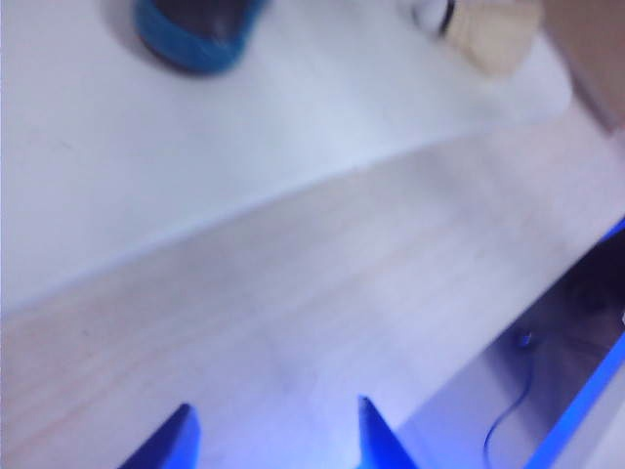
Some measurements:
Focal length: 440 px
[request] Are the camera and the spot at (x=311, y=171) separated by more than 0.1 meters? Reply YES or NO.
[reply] YES
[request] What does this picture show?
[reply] A blurry close view of a light wood-grain surface with a white mat or board on it, a dark and blue object and a beige and white object at the top, and dark gripper tips at the bottom.
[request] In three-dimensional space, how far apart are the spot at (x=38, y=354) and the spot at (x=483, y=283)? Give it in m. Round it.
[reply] 0.30 meters
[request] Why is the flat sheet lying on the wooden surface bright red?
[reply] It isn't red; it's white.
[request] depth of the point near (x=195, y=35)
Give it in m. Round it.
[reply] 0.21 meters
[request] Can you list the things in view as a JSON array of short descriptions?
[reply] ["light wood-grain surface", "white mat or board", "dark object with a blue part", "beige and white object", "brown object at the upper right edge", "blue strip at the right", "thin cable", "dark gripper tips"]
